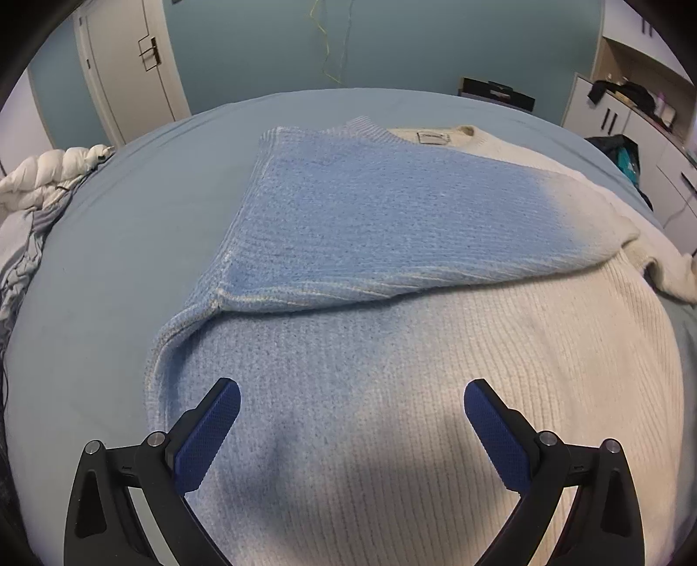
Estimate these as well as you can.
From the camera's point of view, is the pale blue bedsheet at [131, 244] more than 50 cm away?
no
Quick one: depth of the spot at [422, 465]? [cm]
approx. 13.9 cm
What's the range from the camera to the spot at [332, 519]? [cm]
approx. 12.1 cm
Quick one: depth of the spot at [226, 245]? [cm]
approx. 21.5 cm
